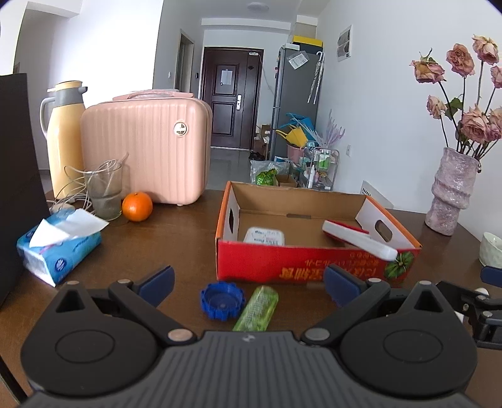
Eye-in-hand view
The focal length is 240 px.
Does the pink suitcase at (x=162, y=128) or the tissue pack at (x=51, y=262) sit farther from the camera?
the pink suitcase
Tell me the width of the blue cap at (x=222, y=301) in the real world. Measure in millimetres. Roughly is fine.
about 53mm
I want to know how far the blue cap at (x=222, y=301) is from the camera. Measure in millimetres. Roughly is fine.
about 274mm
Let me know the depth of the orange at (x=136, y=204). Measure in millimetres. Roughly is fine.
about 414mm
